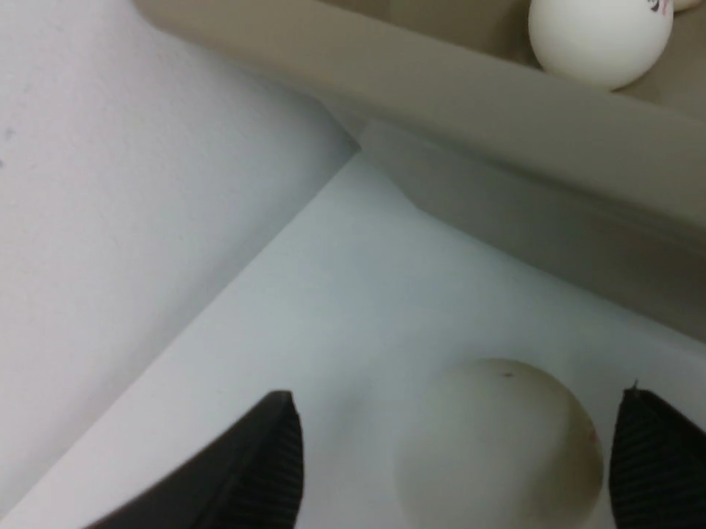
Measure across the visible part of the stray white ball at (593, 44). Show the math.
Physical size ≈ 3.7 cm
Endpoints: (532, 44), (665, 44)
Apparent size = 665 - 532 = 133 px
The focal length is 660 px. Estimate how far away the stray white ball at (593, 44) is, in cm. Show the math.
Depth = focal length × physical size / apparent size = 660 × 3.7 / 133 = 18.4 cm
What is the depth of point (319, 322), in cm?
17.9
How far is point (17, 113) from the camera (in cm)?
13.3
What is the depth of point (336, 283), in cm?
18.5
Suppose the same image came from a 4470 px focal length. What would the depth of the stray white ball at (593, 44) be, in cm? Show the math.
Depth = focal length × physical size / apparent size = 4470 × 3.7 / 133 = 124.4 cm
